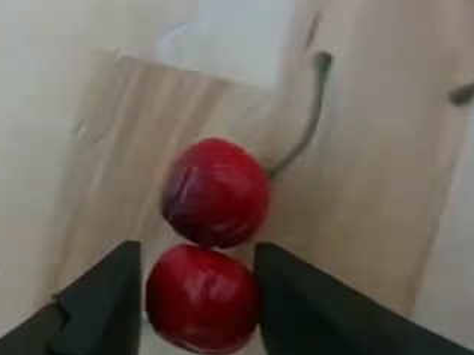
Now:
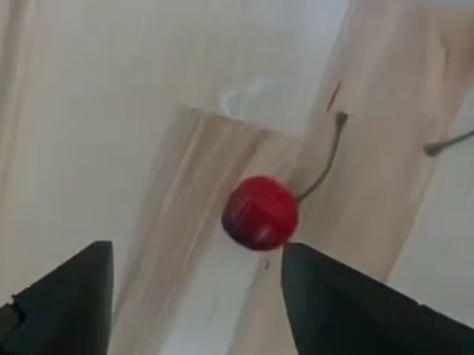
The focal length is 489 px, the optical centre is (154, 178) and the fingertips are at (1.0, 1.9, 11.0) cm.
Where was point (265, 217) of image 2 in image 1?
[220, 191]
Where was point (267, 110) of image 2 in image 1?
[222, 54]
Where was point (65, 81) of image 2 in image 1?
out of view
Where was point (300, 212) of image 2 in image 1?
[274, 189]
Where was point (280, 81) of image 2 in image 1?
[238, 15]
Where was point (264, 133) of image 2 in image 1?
[221, 84]
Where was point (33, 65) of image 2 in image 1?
out of view
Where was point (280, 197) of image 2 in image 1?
[242, 166]
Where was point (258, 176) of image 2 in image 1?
[210, 139]
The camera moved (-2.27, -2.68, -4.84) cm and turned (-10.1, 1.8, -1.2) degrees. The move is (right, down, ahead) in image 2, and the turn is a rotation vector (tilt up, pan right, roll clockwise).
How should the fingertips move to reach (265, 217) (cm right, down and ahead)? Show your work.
Same point in image 1: (220, 191)
Lens distortion: small
With the camera's turn undone = (220, 191) rotated by (10.1, -1.8, 1.2) degrees = (206, 106)
Shift in y = 106 − 217 = -111 px
Pixels from centre = 106 − 178 = -72 px
Depth = (focal length × move down − pixels from centre × move ahead) / shift = (489 × (-2.68) − (-72) × (-4.84)) / (-111) = (-1310.52 − 348.48) / (-111) = -1659 / (-111) = 14.9 cm
Right of the camera = (x − centre x) × depth / focal length = (265 − 154) × 14.9 / 489 = 3.4 cm
Down from the camera = (y − centre y) × depth / focal length = (217 − 178) × 14.9 / 489 = 1.2 cm
From the fingertips = (right, down, depth) − fingertips = (3.4, 1.2, 14.9) − (1.0, 1.9, 11.0) = (2.4, -0.7, 3.9) cm
If I closed now, would that point be between the fingertips? no
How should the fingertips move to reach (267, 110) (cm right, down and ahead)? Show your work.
Same point in image 1: (222, 54)
Lens distortion: small
With the camera's turn undone = (222, 54) rotated by (10.1, -1.8, 1.2) degrees = (214, -41)
Shift in y = -41 − 110 = -151 px
Pixels from centre = -41 − 178 = -219 px
Depth = (focal length × move down − pixels from centre × move ahead) / shift = (489 × (-2.68) − (-219) × (-4.84)) / (-151) = (-1310.52 − 1059.96) / (-151) = -2370.48 / (-151) = 15.7 cm
Right of the camera = (x − centre x) × depth / focal length = (267 − 154) × 15.7 / 489 = 3.6 cm
Down from the camera = (y − centre y) × depth / focal length = (110 − 178) × 15.7 / 489 = -2.2 cm
From the fingertips = (right, down, depth) − fingertips = (3.6, -2.2, 15.7) − (1.0, 1.9, 11.0) = (2.6, -4.1, 4.7) cm
If I closed now, would that point be between the fingertips? no
